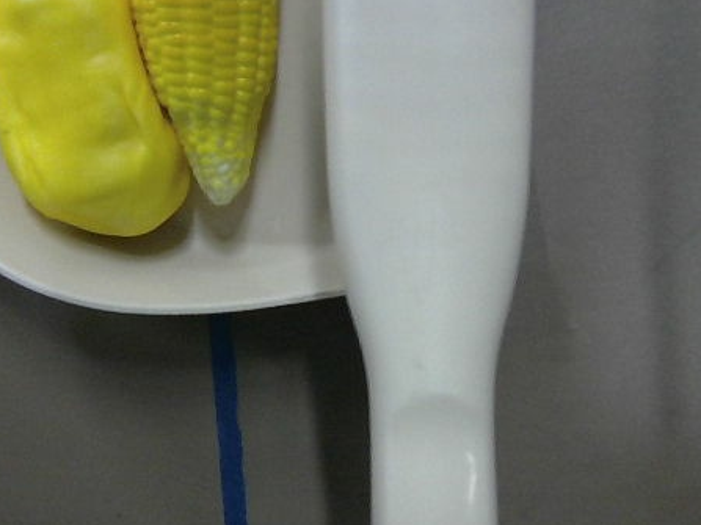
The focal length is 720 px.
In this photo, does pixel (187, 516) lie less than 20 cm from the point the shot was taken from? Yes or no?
No
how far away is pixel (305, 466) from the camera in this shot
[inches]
That's 11.1 in.
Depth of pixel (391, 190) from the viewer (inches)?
5.2 in or so.
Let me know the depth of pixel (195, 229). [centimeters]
About 26.1 cm.
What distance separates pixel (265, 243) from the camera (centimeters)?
Its depth is about 25.9 cm.
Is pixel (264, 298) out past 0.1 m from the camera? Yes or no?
Yes
